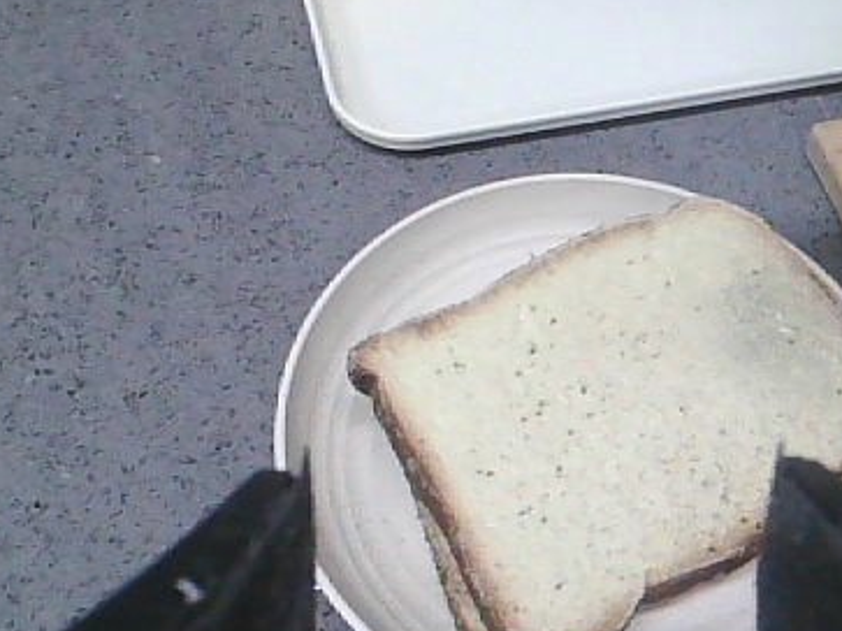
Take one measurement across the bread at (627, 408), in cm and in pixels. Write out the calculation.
Actual size ≈ 11.4 cm
Edges: (552, 251), (708, 577)
Apparent size = √((708 − 552)² + (577 − 251)²) = 361 px
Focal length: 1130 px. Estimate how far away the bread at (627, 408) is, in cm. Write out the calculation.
Depth = focal length × actual size ÷ apparent size = 1130 × 11.4 ÷ 361 = 35.7 cm
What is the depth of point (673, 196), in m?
0.406
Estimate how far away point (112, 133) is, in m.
0.448
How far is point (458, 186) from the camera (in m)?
0.442
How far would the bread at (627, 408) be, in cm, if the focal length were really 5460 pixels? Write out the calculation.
Depth = focal length × actual size ÷ apparent size = 5460 × 11.4 ÷ 361 = 172.4 cm
